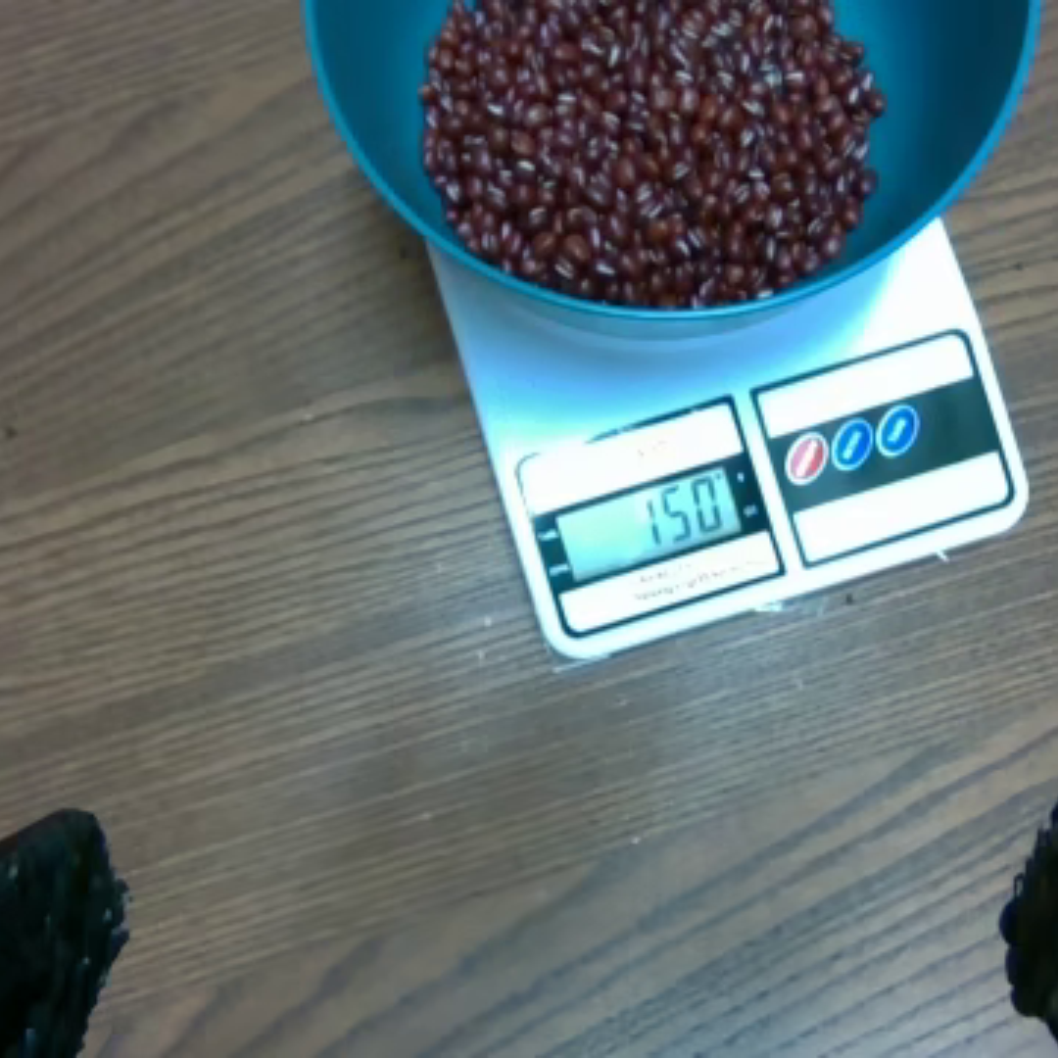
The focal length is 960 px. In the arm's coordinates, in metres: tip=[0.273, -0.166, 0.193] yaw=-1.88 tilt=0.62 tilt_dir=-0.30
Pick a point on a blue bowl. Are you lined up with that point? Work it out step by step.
Blue bowl: at (950, 45)
Going straight down, the gripper lands at: (581, 746)
Error right in the picture ≈ 0.091 m
Error up in the picture ≈ 0.176 m
Picture right, in the arm's axes = (cos(yaw), sin(yaw)) = (cos(-1.88), sin(-1.88)) = (-0.304, -0.953)
Picture up, in the arm's axes = (-sin(yaw), cos(yaw)) = (0.953, -0.304)
Move = error right × picture right + error up × picture up = 0.091 × (-0.304, -0.953) + 0.176 × (0.953, -0.304) = (0.140, -0.140) m
Target = tip + move = (0.273, -0.166) + (0.140, -0.140) = (0.413, -0.306) m
Length of the move = √(0.140² + (-0.140)²) = 0.198 m
Lined up (within 0.02 m)? 0.198 ≥ 0.02, so no
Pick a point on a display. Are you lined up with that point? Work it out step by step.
Display: at (671, 515)
Going straight down, the gripper lands at: (581, 746)
Error right in the picture ≈ 0.026 m
Error up in the picture ≈ 0.068 m
Picture right, in the arm's axes = (cos(yaw), sin(yaw)) = (cos(-1.88), sin(-1.88)) = (-0.304, -0.953)
Picture up, in the arm's axes = (-sin(yaw), cos(yaw)) = (0.953, -0.304)
Move = error right × picture right + error up × picture up = 0.026 × (-0.304, -0.953) + 0.068 × (0.953, -0.304) = (0.057, -0.045) m
Target = tip + move = (0.273, -0.166) + (0.057, -0.045) = (0.330, -0.211) m
Length of the move = √(0.057² + (-0.045)²) = 0.073 m
Lined up (within 0.02 m)? 0.073 ≥ 0.02, so no
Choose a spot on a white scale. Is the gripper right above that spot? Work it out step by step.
White scale: at (747, 465)
Going straight down, the gripper lands at: (581, 746)
Error right in the picture ≈ 0.049 m
Error up in the picture ≈ 0.083 m
Picture right, in the arm's axes = (cos(yaw), sin(yaw)) = (cos(-1.88), sin(-1.88)) = (-0.304, -0.953)
Picture up, in the arm's axes = (-sin(yaw), cos(yaw)) = (0.953, -0.304)
Move = error right × picture right + error up × picture up = 0.049 × (-0.304, -0.953) + 0.083 × (0.953, -0.304) = (0.064, -0.072) m
Target = tip + move = (0.273, -0.166) + (0.064, -0.072) = (0.337, -0.238) m
Length of the move = √(0.064² + (-0.072)²) = 0.096 m
Lined up (within 0.02 m)? 0.096 ≥ 0.02, so no
